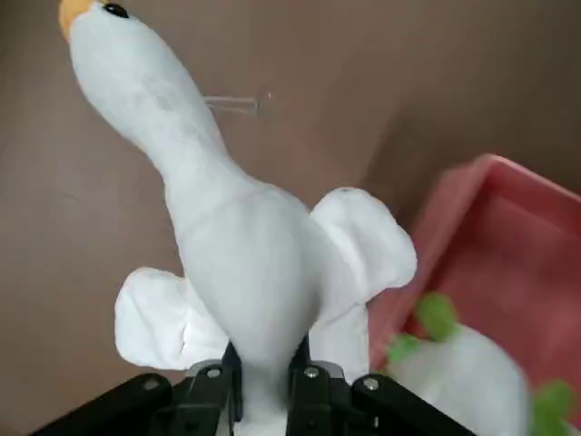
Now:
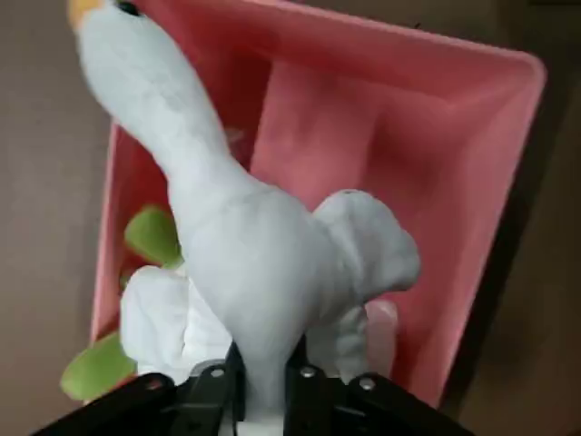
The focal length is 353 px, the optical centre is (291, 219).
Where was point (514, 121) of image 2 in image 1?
out of view
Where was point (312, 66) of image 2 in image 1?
[528, 210]
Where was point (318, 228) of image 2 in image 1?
moved
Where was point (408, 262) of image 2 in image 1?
moved
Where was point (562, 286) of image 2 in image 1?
out of view
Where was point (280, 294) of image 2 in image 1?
moved
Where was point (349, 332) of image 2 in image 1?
moved
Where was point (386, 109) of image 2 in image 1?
[566, 250]
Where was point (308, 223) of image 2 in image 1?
moved
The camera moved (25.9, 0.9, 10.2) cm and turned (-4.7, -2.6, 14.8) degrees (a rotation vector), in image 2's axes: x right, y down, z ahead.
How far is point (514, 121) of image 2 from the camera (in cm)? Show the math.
Match in image 1: out of view, so can't triangulate
Estimated depth ≈ 20.8 cm
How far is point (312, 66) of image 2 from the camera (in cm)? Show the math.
Match in image 1: (528, 210)
Lens distortion: small
With the camera's turn undone = (528, 210) rotated by (4.7, 2.6, -14.8) degrees = (541, 115)
Parallax in x = 541 − 312 = 229 px
Pixels from centre = 541 − 291 = 250 px
Depth = (focal length × move right − pixels from centre × move ahead) / parallax = (353 × 25.9 − 250 × 10.2) / 229 = (9142.7 − 2550) / 229 = 6592.7 / 229 = 28.8 cm
